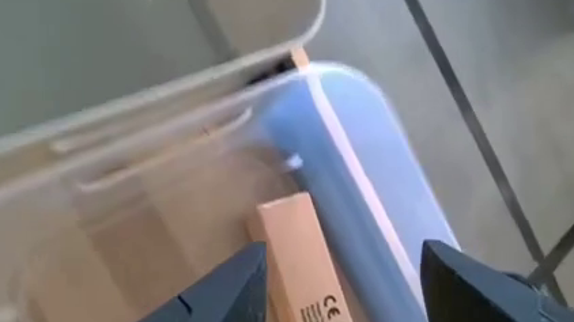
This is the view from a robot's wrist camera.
Input: In this picture, how far from the camera is pixel <116, 219>? In m, please.
Output: 0.186m
Input: what is distance between the pale wooden bar @ <312, 305> and pixel <257, 193>
In m, please.
Output: 0.058m
Input: Please give distance of pixel <230, 146> from pixel <116, 252>. In m, please.
Output: 0.069m
Input: Which of these two is further from the camera: the pale wooden bar @ <312, 305>, pixel <506, 222>?
Output: pixel <506, 222>
Input: Pixel <116, 252> closer than 0.5m to the lens?
Output: yep
